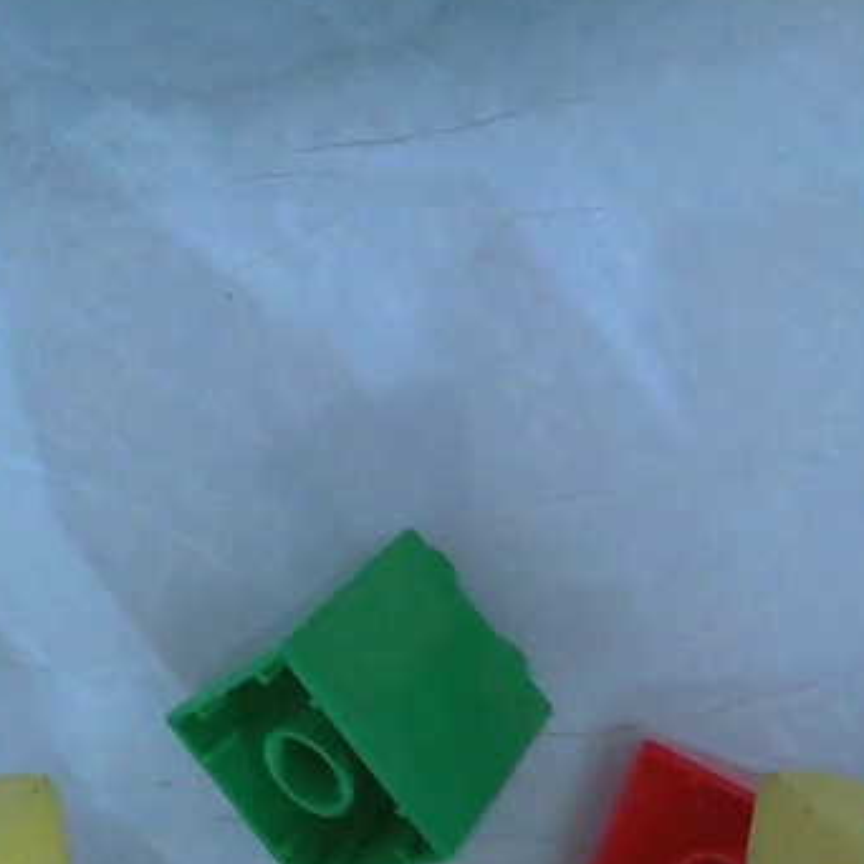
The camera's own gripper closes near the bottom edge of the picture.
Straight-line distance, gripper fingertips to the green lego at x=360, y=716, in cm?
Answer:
2.1
